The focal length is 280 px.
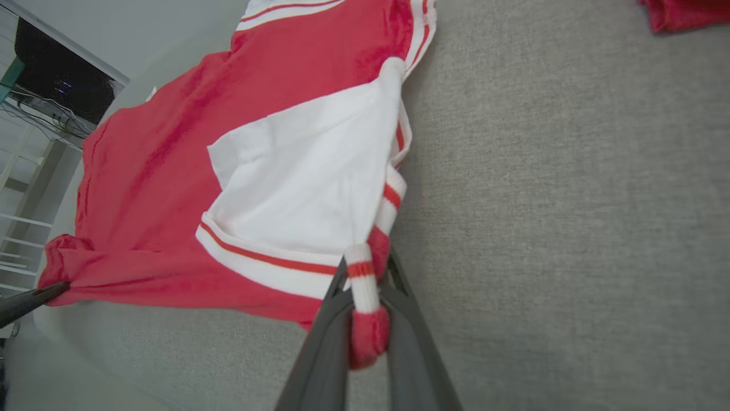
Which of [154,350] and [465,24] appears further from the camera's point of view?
[154,350]

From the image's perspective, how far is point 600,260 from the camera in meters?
0.096

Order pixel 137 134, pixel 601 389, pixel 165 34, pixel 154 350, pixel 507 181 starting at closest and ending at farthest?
1. pixel 601 389
2. pixel 507 181
3. pixel 154 350
4. pixel 137 134
5. pixel 165 34

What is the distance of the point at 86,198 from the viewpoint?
13.25 inches

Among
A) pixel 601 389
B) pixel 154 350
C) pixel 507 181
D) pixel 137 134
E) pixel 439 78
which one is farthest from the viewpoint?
pixel 137 134

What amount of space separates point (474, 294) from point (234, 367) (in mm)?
154

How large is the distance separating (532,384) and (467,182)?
0.271 feet

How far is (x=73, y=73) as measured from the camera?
56.96 inches

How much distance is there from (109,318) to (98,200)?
0.457ft

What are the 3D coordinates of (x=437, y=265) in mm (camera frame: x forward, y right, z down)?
(125, 32, 17)

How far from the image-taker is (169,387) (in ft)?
0.666

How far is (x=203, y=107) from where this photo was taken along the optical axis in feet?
0.854

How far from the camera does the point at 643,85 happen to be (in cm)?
10.2

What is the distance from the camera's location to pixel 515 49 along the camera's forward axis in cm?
13.3

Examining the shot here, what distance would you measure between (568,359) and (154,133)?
1.198 feet

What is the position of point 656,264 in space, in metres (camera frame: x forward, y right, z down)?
(0.087, 0.095, 0.012)

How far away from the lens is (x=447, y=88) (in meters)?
0.146

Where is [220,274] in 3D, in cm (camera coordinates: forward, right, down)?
(19.3, -9.9, 3.2)

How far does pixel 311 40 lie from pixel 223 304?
0.205m

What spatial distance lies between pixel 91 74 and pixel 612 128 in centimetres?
232.2

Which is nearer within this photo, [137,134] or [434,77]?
[434,77]

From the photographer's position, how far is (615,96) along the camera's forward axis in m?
0.106

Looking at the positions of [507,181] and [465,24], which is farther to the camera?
[465,24]
